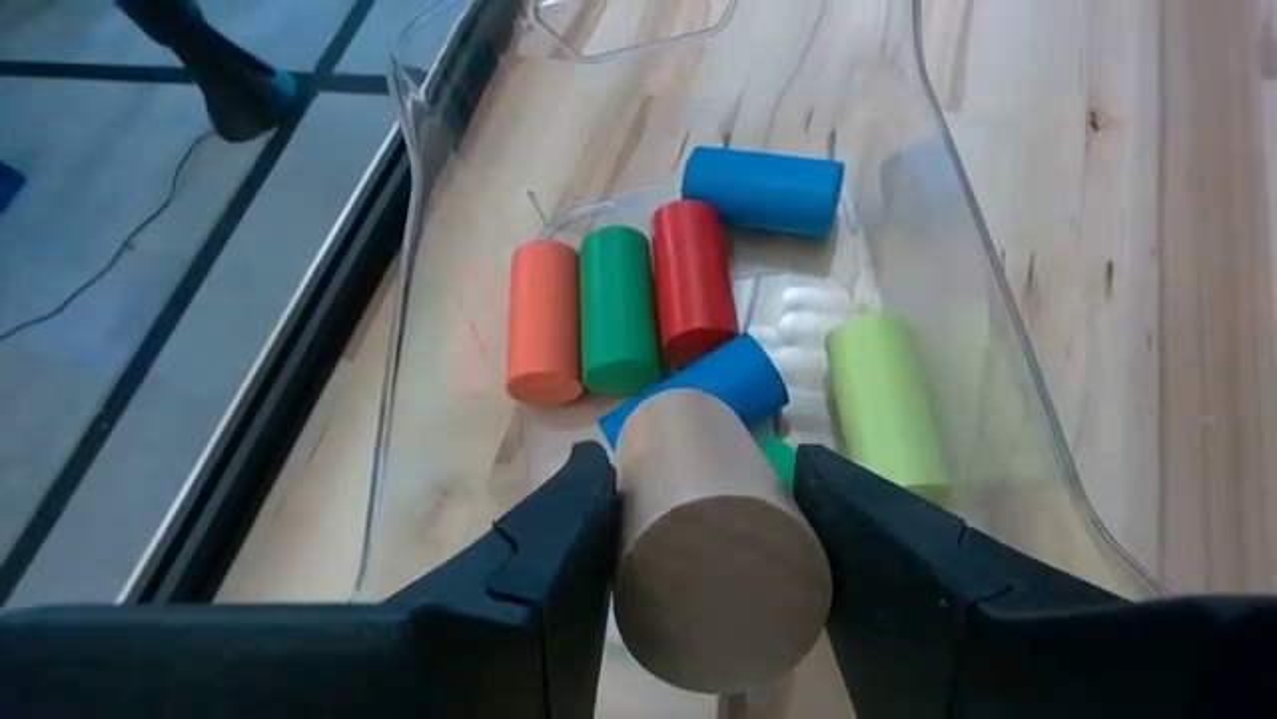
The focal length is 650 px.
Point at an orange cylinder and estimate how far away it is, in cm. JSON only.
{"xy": [541, 320], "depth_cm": 24.8}
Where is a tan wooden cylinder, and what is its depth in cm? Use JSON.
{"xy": [715, 540], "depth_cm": 8.5}
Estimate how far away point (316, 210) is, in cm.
165.5
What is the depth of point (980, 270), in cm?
25.5
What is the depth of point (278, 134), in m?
1.828
